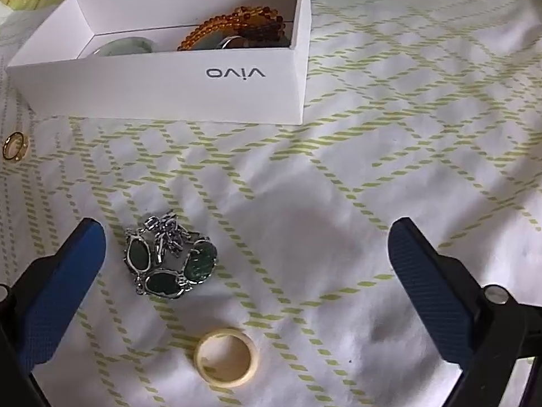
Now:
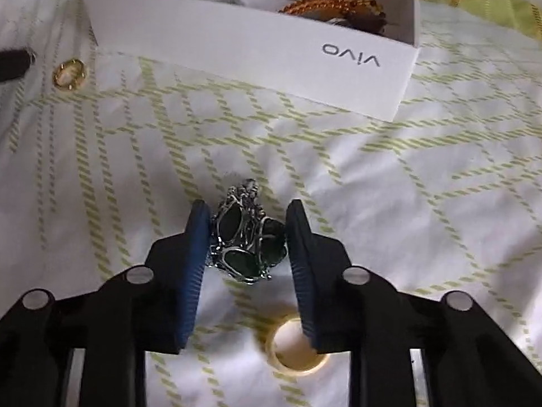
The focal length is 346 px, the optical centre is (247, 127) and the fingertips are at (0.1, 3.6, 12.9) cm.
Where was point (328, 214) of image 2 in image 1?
[241, 230]
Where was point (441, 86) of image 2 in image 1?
[356, 72]
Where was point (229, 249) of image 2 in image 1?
[151, 275]
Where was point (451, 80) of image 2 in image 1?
[368, 63]
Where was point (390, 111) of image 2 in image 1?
[296, 114]
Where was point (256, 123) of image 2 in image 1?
[169, 157]
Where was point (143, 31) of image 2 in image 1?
[67, 94]
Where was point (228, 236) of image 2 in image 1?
[142, 264]
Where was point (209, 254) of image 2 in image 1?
[136, 284]
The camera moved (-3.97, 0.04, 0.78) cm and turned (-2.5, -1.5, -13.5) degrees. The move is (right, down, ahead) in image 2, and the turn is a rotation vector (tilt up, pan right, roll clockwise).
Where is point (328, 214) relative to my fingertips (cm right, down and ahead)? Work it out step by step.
In image 1: (241, 230)
Lens distortion: small
With the camera's turn undone = (241, 230) rotated by (2.5, 1.5, 13.5) degrees = (228, 211)
Shift in x = 228 − 328 = -100 px
Pixels from centre = 228 − 247 = -19 px
Depth = (focal length × move right − pixels from centre × move ahead) ÷ shift = (346 × (-3.97) − (-19) × 0.78) ÷ (-100) = (-1373.62 − (-14.82)) ÷ (-100) = -1358.8 ÷ (-100) = 13.6 cm
Right of the camera ≈ 3.3 cm
Down from the camera ≈ 3.6 cm
From the fingertips = (right, down, depth) − fingertips = (3.3, 3.6, 13.6) − (0.1, 3.6, 12.9) = (3.2, 0.0, 0.7) cm
Is that point where the fingertips would close? maybe
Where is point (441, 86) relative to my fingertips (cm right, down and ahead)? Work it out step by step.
In image 1: (356, 72)
Lens distortion: too large to triangulate
Estimated depth ≈ 18.0 cm
Right of the camera ≈ 11.4 cm
Down from the camera ≈ -2.4 cm
From the fingertips = (right, down, depth) − fingertips = (11.4, -2.4, 18.0) − (0.1, 3.6, 12.9) = (11.3, -6.0, 5.1) cm
Is that point where the fingertips would close? no
